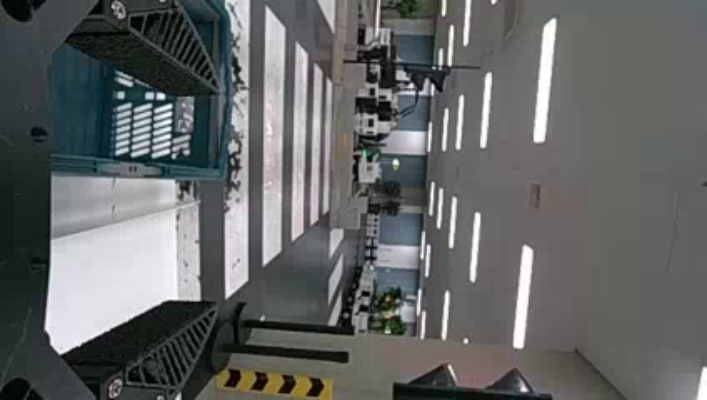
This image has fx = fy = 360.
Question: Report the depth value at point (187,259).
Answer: About 2.00 m from the camera.

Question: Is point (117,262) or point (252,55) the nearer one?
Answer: That's point (117,262).

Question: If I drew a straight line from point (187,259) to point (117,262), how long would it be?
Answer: Somewhere around 1.64 m.

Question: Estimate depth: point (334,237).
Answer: 7.11 m from the camera.

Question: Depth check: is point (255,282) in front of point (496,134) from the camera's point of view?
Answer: Yep

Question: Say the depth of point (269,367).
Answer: It's roughly 2.50 m from the lens.

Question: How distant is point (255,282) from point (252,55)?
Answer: ~1.83 m

